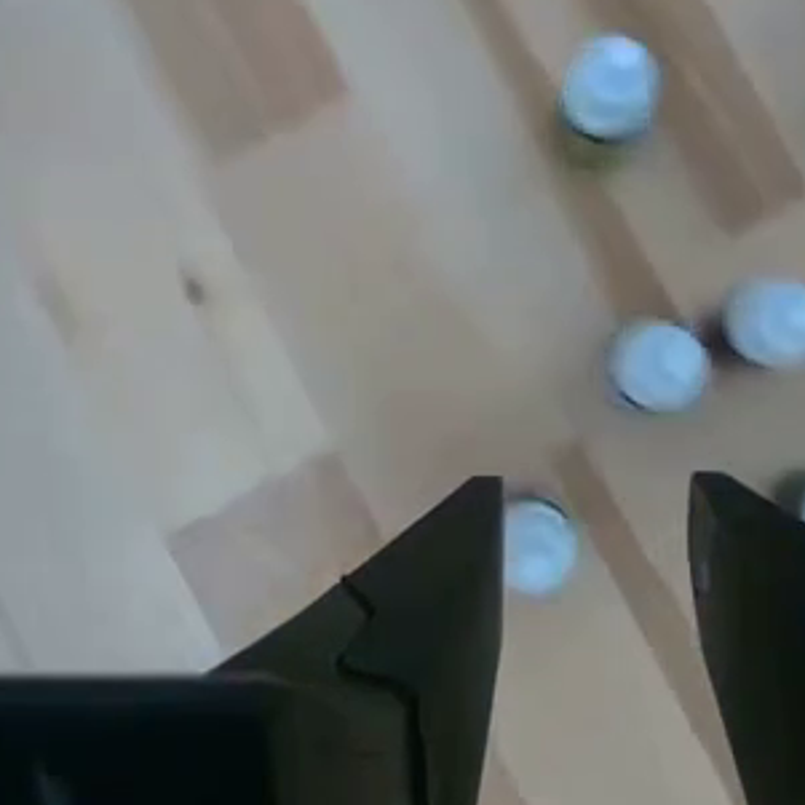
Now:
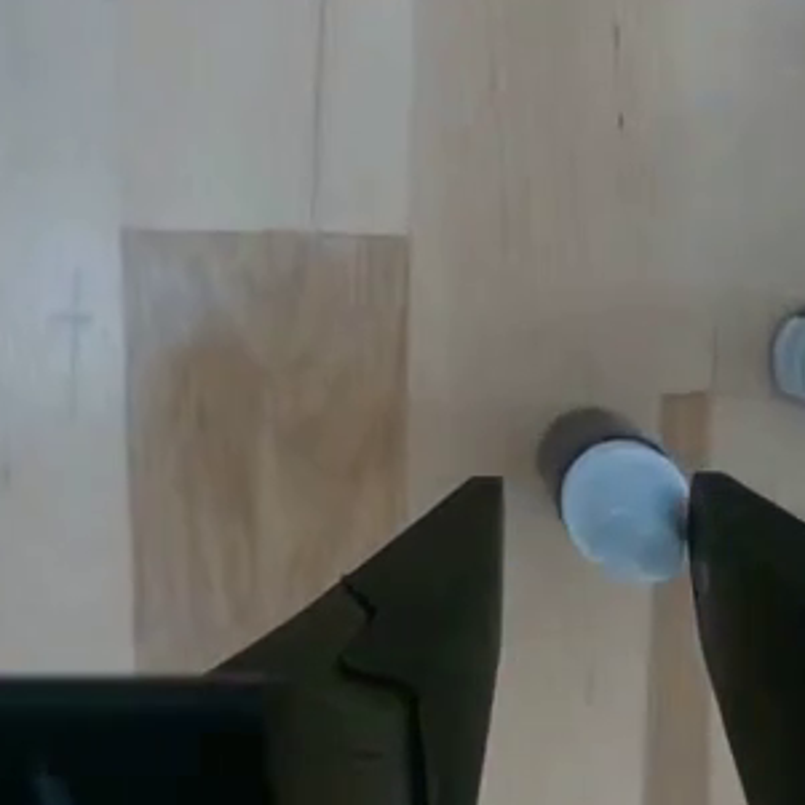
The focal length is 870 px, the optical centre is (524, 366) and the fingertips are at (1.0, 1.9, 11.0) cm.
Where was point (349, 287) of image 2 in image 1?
[317, 496]
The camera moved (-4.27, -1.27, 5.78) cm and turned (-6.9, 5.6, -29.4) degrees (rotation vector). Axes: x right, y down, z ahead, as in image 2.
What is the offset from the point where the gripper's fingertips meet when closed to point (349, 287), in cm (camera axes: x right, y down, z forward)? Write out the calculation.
Same point in image 1: (317, 496)
Lens distortion: small
Corrected for the turn = (317, 496) rotated by (6.9, -5.6, 29.4) degrees = (217, 254)
Disparity in x = 217 - 349 = -132 px
Pixels from centre = 217 - 524 = -307 px
Depth = (focal length · move right - pixels from centre · move ahead) / disparity = (870 · (-4.27) - (-307) · 5.78) / (-132) = (-3714.9 - (-1774.46)) / (-132) = -1940.44 / (-132) = 14.7 cm
Right of the camera = (x - centre x) · depth / focal length = (349 - 524) · 14.7 / 870 = -3.0 cm
Down from the camera = (y - centre y) · depth / focal length = (287 - 366) · 14.7 / 870 = -1.3 cm
From the fingertips = (right, down, depth) - fingertips = (-3.0, -1.3, 14.7) - (1.0, 1.9, 11.0) = (-4.0, -3.2, 3.7) cm
Would closing now pinch that exact spot? no
